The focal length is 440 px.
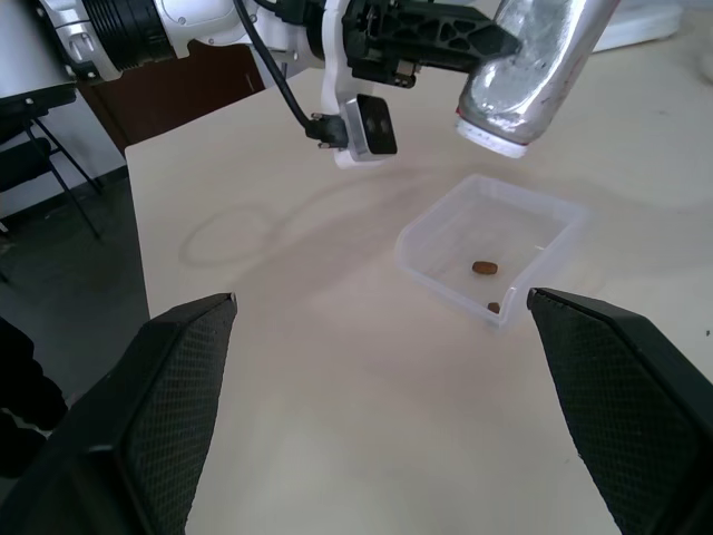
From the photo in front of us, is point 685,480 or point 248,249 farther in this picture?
point 248,249

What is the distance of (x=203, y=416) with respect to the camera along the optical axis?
0.260ft

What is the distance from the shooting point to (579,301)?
0.086 meters

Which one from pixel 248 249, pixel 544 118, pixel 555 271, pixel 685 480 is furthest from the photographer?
pixel 248 249

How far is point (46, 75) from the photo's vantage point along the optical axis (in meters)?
0.272

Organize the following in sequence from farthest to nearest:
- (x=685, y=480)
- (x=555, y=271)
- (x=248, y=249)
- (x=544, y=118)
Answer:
(x=248, y=249) > (x=555, y=271) > (x=544, y=118) > (x=685, y=480)

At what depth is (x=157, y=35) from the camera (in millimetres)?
285

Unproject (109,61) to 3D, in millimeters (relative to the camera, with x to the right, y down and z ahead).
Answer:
(-160, -137, 288)

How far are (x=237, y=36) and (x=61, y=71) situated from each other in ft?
0.377

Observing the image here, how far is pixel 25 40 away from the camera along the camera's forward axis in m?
0.260

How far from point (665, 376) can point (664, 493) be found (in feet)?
0.052

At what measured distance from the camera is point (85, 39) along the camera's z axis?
272mm

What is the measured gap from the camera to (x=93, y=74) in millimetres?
289

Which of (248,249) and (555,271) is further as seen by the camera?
(248,249)

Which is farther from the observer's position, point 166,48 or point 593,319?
point 166,48

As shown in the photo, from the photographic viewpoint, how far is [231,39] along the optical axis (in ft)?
0.997

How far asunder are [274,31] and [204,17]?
0.154ft

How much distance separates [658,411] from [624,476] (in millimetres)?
14

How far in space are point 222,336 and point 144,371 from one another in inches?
1.13

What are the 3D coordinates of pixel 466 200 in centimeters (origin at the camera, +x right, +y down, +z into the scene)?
(9.8, -5.9, 37.7)

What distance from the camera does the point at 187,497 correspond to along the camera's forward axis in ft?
0.237

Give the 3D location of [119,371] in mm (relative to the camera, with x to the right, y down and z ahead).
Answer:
(-34, 15, 64)

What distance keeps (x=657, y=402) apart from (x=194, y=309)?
3.04 inches
